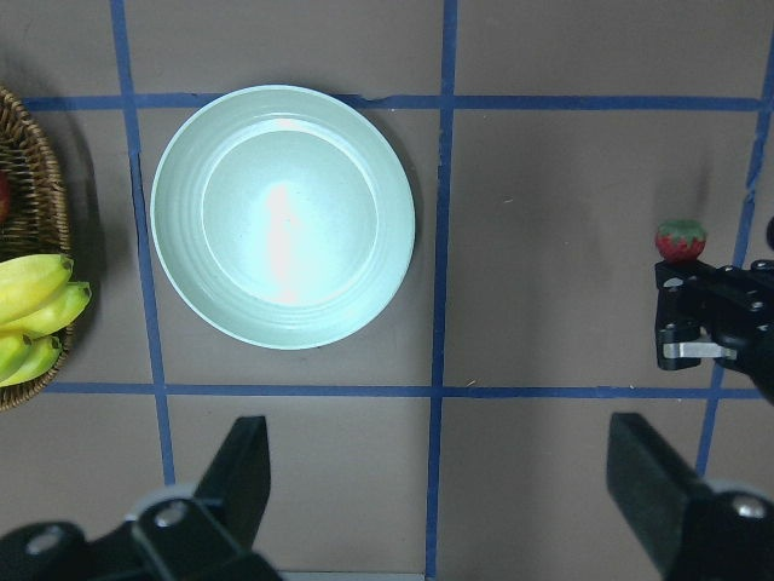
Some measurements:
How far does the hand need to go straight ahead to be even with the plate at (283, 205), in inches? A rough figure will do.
Around 12 in
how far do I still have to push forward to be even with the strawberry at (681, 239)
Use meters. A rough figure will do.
Around 0.26 m
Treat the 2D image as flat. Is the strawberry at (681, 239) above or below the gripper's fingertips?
Above
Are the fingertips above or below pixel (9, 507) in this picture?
Above
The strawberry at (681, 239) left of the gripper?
Nope
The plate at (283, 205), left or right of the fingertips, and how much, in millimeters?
Left 106 mm
